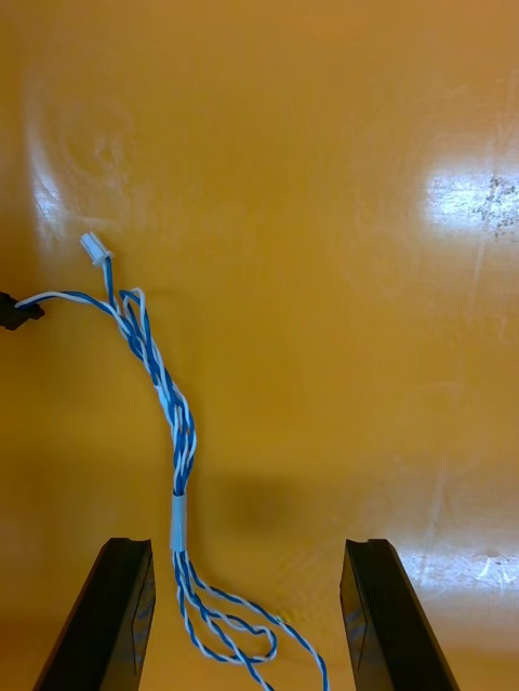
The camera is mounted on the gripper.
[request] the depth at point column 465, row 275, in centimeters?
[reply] 12
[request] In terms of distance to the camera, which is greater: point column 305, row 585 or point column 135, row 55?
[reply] point column 305, row 585
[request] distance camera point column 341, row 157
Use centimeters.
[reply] 11
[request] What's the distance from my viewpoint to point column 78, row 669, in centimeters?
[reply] 7
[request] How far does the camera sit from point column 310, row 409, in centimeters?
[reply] 13
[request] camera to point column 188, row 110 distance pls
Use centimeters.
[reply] 11
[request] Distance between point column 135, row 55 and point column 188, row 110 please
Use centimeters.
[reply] 2
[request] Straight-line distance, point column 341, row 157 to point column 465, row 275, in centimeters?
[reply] 5
